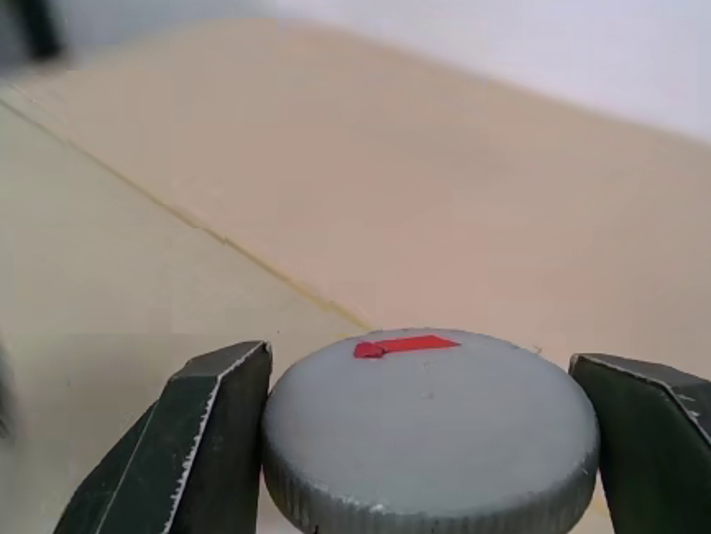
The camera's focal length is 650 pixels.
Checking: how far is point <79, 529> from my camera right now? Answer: roughly 59 mm
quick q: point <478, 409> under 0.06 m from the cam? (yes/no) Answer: no
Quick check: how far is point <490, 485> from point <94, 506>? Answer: roughly 42 mm
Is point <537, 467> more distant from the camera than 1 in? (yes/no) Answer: yes
